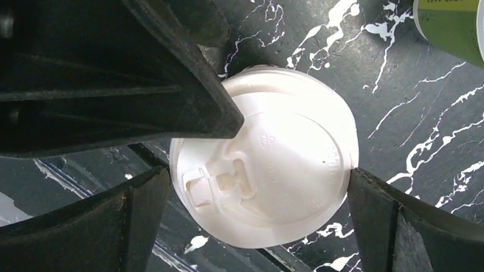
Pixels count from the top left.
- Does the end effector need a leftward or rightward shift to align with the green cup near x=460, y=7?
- Right, as far as I can tell.
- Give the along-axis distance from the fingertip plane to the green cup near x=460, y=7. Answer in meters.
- 0.067 m along the approach axis.
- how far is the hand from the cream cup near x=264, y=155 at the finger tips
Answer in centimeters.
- Looks like 1.8 cm.
